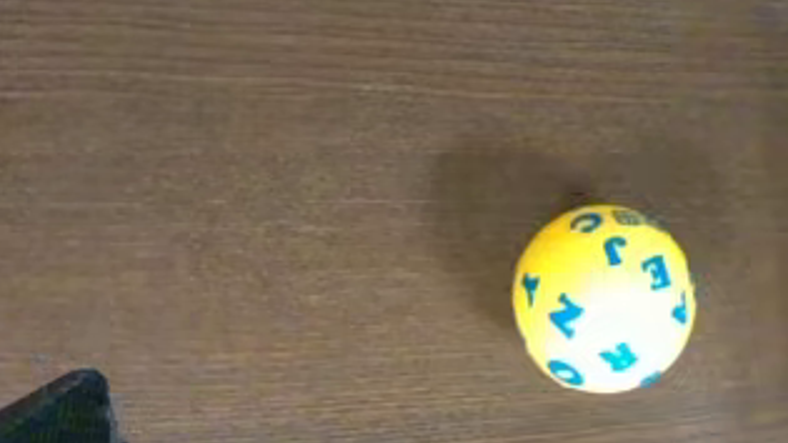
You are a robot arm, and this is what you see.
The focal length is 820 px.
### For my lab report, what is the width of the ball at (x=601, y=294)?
About 6.3 cm

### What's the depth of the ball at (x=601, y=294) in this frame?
About 27.1 cm

